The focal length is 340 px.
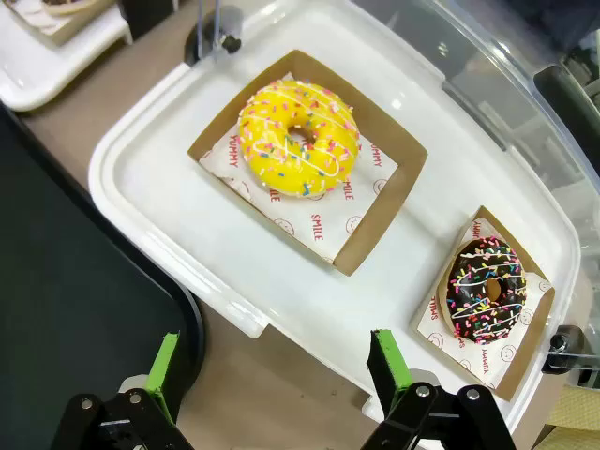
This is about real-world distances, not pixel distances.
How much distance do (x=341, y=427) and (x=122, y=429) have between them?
0.181 meters

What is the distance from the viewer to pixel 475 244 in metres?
0.240

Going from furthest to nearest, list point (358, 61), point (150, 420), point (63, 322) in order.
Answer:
1. point (358, 61)
2. point (63, 322)
3. point (150, 420)

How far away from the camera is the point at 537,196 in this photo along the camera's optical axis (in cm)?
27.6

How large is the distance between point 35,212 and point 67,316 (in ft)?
0.276

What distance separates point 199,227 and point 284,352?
107 mm

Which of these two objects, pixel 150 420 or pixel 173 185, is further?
pixel 173 185

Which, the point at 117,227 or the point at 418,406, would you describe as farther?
the point at 117,227

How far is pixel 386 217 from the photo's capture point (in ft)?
0.802

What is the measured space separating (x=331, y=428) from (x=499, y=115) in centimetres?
31.1

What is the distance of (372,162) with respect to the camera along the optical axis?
25.7cm

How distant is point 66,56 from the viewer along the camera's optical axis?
0.226m

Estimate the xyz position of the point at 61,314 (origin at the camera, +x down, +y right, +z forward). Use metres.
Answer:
(0.056, -0.165, 0.198)

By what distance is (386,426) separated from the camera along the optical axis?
75 millimetres

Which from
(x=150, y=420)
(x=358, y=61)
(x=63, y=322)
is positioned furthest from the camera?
(x=358, y=61)

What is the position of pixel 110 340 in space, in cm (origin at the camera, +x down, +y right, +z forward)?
(7.1, -12.6, 20.2)

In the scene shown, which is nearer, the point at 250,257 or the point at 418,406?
the point at 418,406

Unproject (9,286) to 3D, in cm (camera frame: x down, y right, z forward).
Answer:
(3.9, -21.7, 19.3)

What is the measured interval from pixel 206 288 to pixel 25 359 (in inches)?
6.27

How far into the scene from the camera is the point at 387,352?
0.115m

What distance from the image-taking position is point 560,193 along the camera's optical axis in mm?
273

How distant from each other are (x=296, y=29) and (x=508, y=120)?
8.65 inches

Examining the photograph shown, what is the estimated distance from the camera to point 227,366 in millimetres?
227
